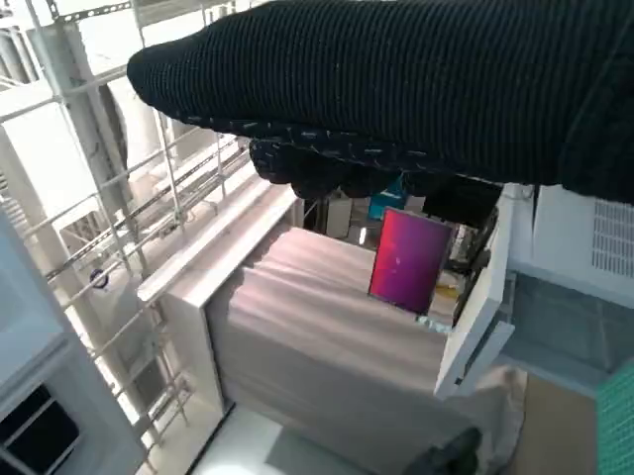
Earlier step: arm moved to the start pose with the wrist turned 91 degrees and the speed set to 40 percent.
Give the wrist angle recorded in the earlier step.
91 degrees
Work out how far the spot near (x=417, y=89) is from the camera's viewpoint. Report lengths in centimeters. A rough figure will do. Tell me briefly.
The camera is 6 cm from the spot near (x=417, y=89).
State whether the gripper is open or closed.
Can't tell, no jaws clearly visible
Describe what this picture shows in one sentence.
A tilted view of a bright indoor space shows dark ribbed fabric across the top, a pale draped surface in the middle, a screen glowing pink and purple, white furniture, and a white grid of bars on the left.
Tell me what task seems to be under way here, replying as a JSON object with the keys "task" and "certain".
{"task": "possibly handling a dark ribbed fabric item", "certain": false}
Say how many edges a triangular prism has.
Nine edges
